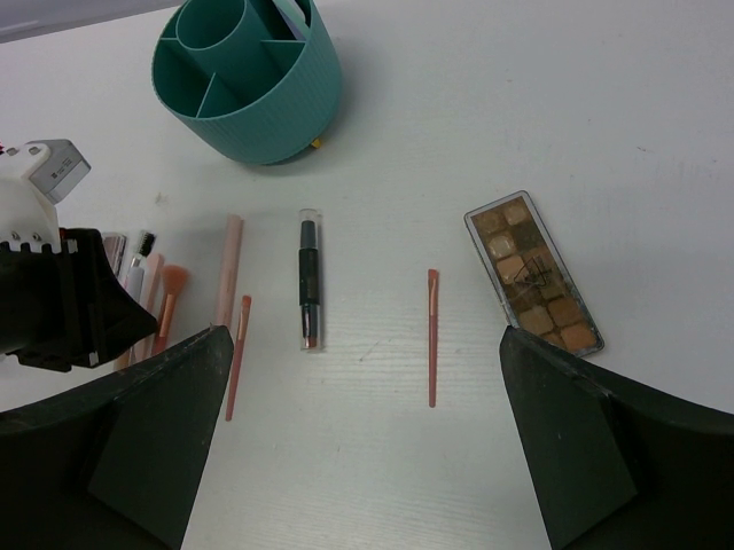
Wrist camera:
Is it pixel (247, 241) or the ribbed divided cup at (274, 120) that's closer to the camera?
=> The ribbed divided cup at (274, 120)
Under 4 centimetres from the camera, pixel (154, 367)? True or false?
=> False
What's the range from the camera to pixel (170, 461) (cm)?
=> 10.5 centimetres
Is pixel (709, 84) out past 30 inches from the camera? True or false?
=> False
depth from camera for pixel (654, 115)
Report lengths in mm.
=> 340 millimetres
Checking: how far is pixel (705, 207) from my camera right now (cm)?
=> 31.2 centimetres
